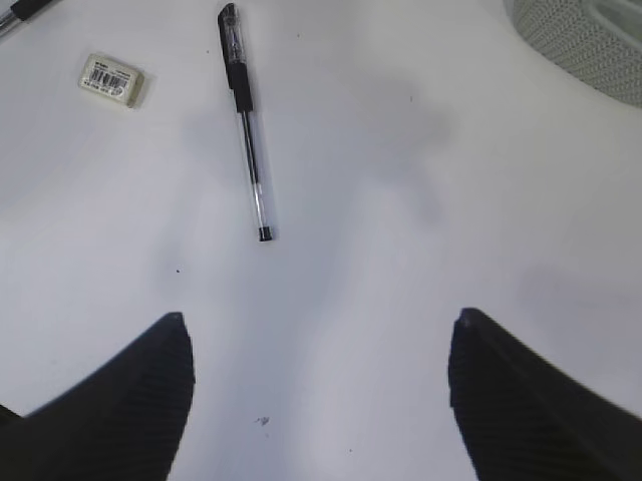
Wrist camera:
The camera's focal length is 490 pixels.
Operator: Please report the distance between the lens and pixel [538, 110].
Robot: approx. 322 millimeters
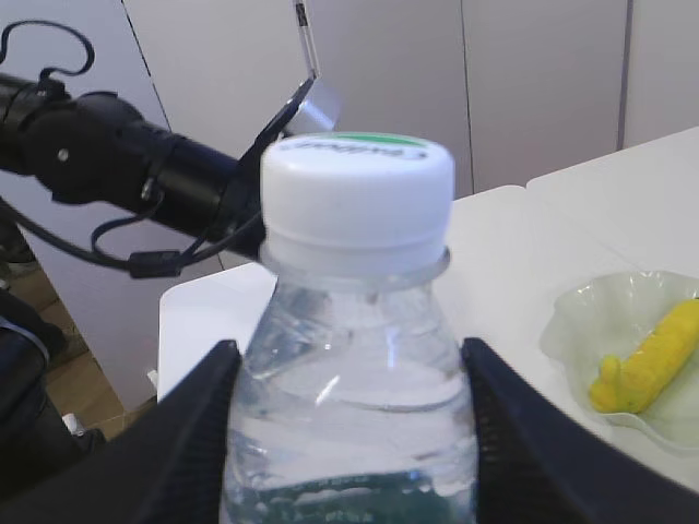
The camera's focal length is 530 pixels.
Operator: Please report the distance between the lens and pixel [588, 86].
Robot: approx. 1377 millimeters
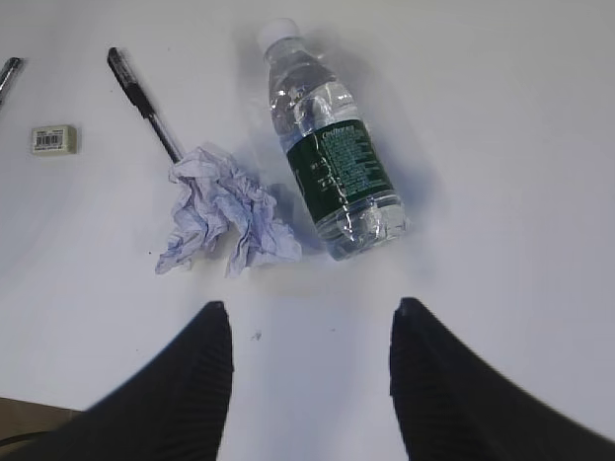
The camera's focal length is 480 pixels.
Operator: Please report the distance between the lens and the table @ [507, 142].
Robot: approx. 354 millimeters
